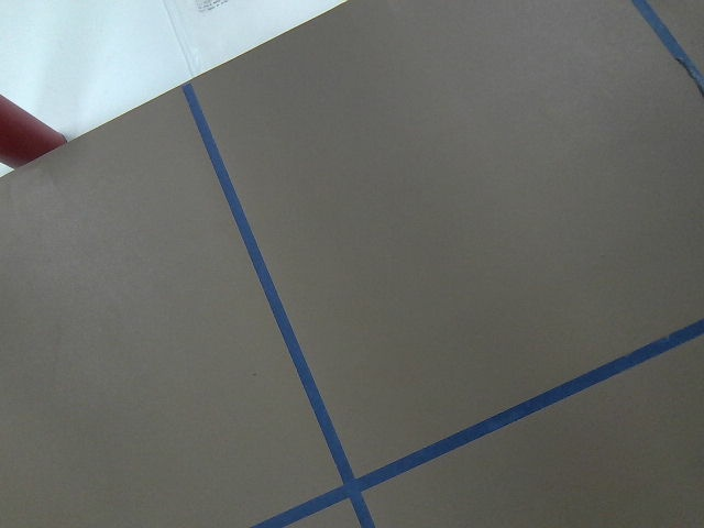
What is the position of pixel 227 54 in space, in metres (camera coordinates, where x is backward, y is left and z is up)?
(-0.616, 0.151, 0.256)

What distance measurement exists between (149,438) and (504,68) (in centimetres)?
44.4

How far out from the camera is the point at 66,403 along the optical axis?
44.9cm

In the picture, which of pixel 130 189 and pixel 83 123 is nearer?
pixel 130 189

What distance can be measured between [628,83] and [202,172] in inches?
15.08

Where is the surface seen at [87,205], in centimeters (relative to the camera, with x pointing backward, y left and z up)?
(-48.8, 25.3, 5.9)

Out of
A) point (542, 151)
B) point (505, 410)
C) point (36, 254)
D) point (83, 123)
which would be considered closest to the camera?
point (505, 410)

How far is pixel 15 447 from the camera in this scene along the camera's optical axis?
1.466 feet

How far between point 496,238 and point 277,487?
26.9cm

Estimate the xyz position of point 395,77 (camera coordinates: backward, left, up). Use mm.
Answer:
(-468, -39, 173)

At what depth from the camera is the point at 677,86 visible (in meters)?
0.43

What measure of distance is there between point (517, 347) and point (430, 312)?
0.07 meters

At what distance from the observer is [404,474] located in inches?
15.64

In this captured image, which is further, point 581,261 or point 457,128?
point 457,128

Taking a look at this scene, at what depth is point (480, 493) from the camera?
0.39m

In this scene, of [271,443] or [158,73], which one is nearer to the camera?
[271,443]

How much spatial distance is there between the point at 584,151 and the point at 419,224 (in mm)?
150

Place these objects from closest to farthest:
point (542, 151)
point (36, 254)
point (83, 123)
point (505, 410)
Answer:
point (505, 410), point (542, 151), point (36, 254), point (83, 123)

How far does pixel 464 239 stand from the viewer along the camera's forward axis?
0.43 m

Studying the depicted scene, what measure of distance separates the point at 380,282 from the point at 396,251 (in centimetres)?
3.0

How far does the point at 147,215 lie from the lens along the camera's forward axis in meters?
0.48

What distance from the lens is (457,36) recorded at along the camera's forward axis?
46.7 centimetres

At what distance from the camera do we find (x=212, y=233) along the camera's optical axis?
1.518 feet
